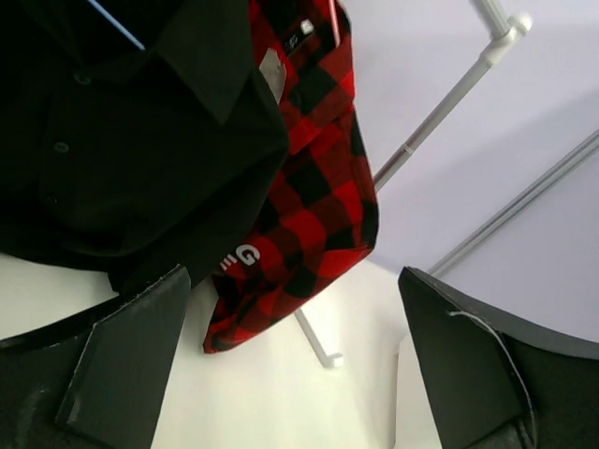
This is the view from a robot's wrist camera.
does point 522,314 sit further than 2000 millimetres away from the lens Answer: no
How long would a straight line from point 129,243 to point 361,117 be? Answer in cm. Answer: 56.7
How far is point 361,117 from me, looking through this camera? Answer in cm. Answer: 78.2
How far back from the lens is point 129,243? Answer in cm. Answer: 38.0
